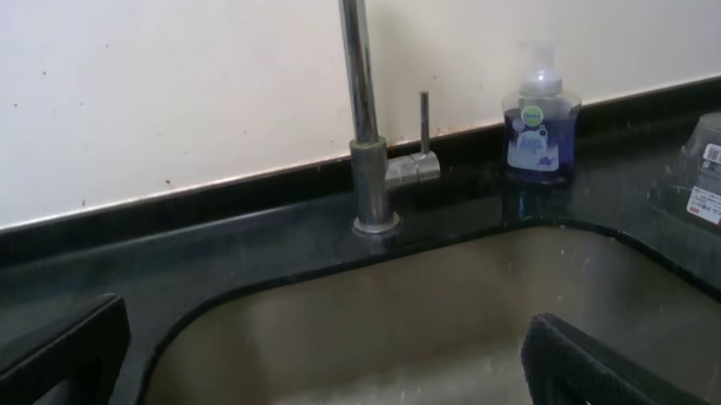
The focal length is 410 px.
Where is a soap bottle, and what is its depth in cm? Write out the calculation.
Location: (540, 106)
Opposite edges: (533, 181), (548, 43)
Span in the image = sqrt((548 - 533)^2 + (181 - 43)^2) = 139 px
Physical span: about 16.5 cm
Depth = focal length * physical span / span in the image = 410 * 16.5 / 139 = 48.7 cm
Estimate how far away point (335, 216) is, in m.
0.48
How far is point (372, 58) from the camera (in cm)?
49.7
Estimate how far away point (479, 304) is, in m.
0.45
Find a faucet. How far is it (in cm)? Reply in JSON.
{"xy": [381, 174], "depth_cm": 42.3}
